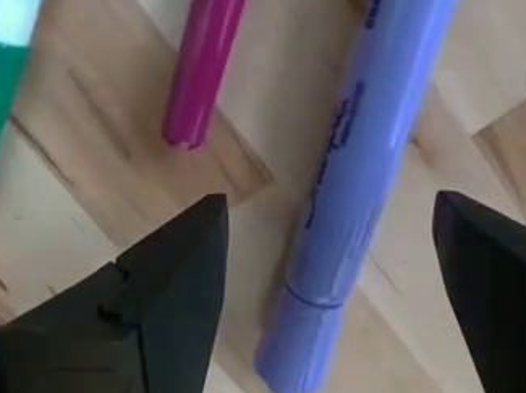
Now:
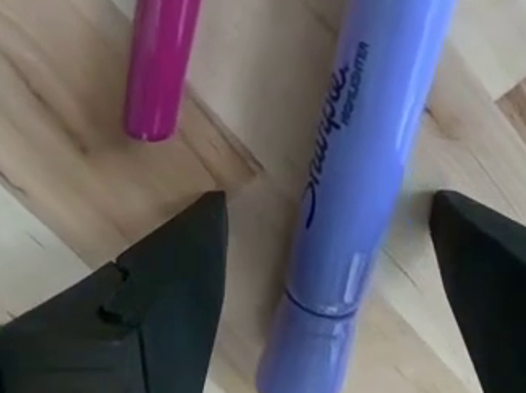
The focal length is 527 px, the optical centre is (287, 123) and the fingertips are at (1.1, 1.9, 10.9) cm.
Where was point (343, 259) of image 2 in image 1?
[335, 257]
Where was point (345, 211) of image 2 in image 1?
[340, 215]
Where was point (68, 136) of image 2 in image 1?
[116, 143]
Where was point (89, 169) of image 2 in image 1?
[129, 170]
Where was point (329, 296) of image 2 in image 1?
[321, 289]
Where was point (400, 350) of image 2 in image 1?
[376, 343]
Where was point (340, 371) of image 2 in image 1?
[326, 355]
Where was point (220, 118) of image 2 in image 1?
[242, 135]
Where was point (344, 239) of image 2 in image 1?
[337, 239]
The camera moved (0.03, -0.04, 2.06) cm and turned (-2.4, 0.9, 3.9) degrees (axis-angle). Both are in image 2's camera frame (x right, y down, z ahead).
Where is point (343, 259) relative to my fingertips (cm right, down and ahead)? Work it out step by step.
Same point in image 1: (335, 257)
Lens distortion: small
With the camera's turn undone = (335, 257) rotated by (2.4, -0.9, -3.9) degrees = (334, 230)
Parallax in y = 230 − 259 = -29 px
Pixels from centre = 230 − 123 = 107 px
Depth = (focal length × move down − pixels from centre × move ahead) ÷ parallax = (527 × (-0.04) − 107 × 2.06) ÷ (-29) = (-21.08 − 220.42) ÷ (-29) = -241.5 ÷ (-29) = 8.3 cm
Right of the camera = (x − centre x) × depth ÷ focal length = (343 − 287) × 8.3 ÷ 527 = 0.9 cm
Down from the camera = (y − centre y) × depth ÷ focal length = (259 − 123) × 8.3 ÷ 527 = 2.1 cm
From the fingertips = (right, down, depth) − fingertips = (0.9, 2.1, 8.3) − (1.1, 1.9, 10.9) = (-0.2, 0.2, -2.6) cm
Would closing now pinch that exact spot? maybe
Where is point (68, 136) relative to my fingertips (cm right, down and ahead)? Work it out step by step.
Same point in image 1: (116, 143)
Lens distortion: small
With the camera's turn undone = (116, 143) rotated by (2.4, -0.9, -3.9) degrees = (108, 133)
Parallax in x = 108 − 68 = 40 px
Pixels from centre = 108 − 287 = -179 px
Depth = (focal length × move right − pixels from centre × move ahead) ÷ parallax = (527 × 0.03 − (-179) × 2.06) ÷ 40 = (15.81 − (-368.74)) ÷ 40 = 384.55 ÷ 40 = 9.6 cm
Right of the camera = (x − centre x) × depth ÷ focal length = (68 − 287) × 9.6 ÷ 527 = -4.0 cm
Down from the camera = (y − centre y) × depth ÷ focal length = (136 − 123) × 9.6 ÷ 527 = 0.2 cm
From the fingertips = (right, down, depth) − fingertips = (-4.0, 0.2, 9.6) − (1.1, 1.9, 10.9) = (-5.1, -1.7, -1.3) cm
Would closing now pinch that exact spot? no
